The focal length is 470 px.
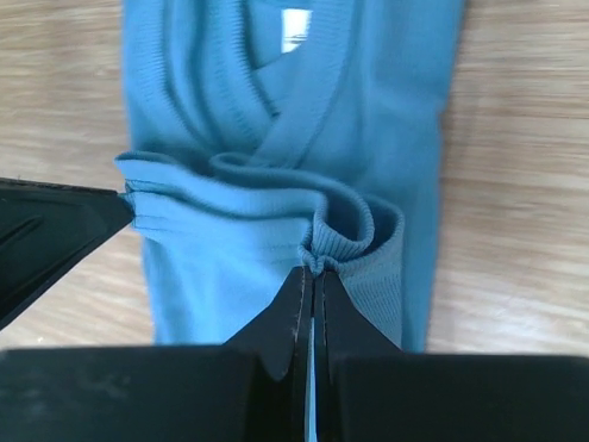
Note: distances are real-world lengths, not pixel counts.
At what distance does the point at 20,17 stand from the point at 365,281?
0.826 ft

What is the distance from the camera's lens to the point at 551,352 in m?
0.161

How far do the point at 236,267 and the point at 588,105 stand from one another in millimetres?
140

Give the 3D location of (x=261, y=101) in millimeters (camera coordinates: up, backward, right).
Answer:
(48, -189, -13)

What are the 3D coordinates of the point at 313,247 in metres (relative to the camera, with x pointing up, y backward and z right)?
(-0.008, -0.151, 0.006)

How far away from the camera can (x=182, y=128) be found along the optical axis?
0.673 feet

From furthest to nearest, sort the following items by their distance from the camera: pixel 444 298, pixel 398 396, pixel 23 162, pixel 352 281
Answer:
1. pixel 23 162
2. pixel 444 298
3. pixel 352 281
4. pixel 398 396

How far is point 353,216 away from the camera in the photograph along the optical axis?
159 millimetres

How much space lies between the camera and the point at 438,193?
0.165 metres

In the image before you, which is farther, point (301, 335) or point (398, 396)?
point (301, 335)

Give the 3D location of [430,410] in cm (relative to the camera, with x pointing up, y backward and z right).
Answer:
(-1.3, -3.1, 0.9)

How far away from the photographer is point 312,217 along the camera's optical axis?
0.540 ft

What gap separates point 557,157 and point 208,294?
154mm

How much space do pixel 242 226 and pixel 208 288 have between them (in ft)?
0.164

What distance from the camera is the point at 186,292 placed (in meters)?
0.235

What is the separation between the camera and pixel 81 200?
0.647ft

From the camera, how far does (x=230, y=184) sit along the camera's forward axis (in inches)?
7.57

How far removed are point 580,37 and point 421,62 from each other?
4.8cm

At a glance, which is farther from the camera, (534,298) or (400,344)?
(400,344)

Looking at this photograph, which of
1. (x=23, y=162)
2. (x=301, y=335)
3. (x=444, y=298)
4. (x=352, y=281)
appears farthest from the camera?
(x=23, y=162)

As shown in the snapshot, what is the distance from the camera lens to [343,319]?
0.314 ft

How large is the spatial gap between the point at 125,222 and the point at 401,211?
0.124 m

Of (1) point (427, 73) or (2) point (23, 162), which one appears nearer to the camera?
(1) point (427, 73)
